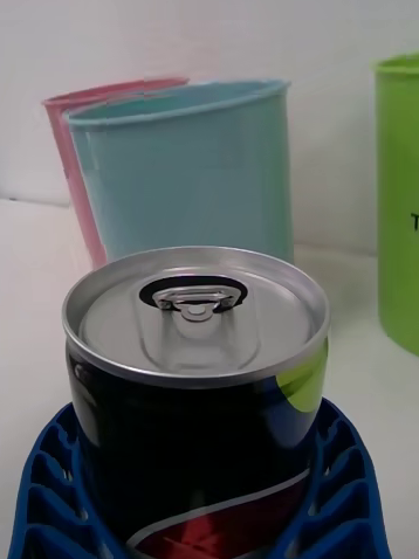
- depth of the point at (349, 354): 16 in.
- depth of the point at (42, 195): 36 in.
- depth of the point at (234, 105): 10 in.
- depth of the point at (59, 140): 19 in.
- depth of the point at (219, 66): 21 in.
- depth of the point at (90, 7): 24 in.
